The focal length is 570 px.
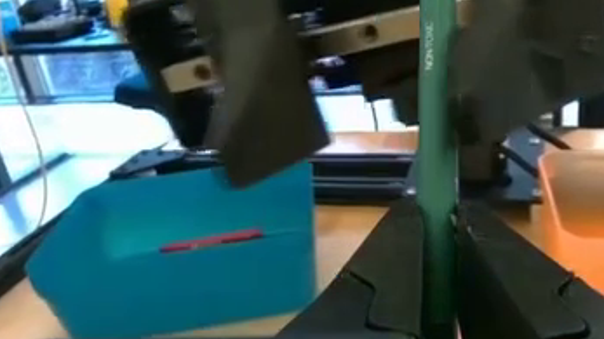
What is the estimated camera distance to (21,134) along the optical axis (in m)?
3.450

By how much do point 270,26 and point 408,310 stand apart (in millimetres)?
115

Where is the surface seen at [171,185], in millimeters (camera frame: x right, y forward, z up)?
(-102, 482, -12)

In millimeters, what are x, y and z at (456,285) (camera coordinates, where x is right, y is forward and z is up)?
(26, 93, -20)

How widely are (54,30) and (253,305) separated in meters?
1.985

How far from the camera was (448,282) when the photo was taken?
94mm

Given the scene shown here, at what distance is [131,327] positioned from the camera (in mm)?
413

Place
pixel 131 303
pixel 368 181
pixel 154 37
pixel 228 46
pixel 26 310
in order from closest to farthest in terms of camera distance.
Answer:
pixel 228 46, pixel 154 37, pixel 131 303, pixel 26 310, pixel 368 181

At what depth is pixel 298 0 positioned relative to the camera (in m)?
0.174

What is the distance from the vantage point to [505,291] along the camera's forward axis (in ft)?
0.224

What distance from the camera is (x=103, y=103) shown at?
360.9cm

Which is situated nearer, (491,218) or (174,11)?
(491,218)

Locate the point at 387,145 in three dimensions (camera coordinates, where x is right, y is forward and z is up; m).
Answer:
(0.094, 0.608, 0.027)

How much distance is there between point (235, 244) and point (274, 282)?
0.133ft

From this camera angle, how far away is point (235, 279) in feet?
1.313

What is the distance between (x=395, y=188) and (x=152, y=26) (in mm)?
359

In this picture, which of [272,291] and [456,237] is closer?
[456,237]

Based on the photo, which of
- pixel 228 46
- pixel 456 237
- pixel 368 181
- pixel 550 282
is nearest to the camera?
pixel 550 282

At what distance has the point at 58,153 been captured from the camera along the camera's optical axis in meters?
3.053

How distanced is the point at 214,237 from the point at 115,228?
83 mm

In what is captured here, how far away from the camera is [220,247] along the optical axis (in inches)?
15.38

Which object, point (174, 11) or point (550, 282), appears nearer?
point (550, 282)

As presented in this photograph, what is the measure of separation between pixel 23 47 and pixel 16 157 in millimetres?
1245
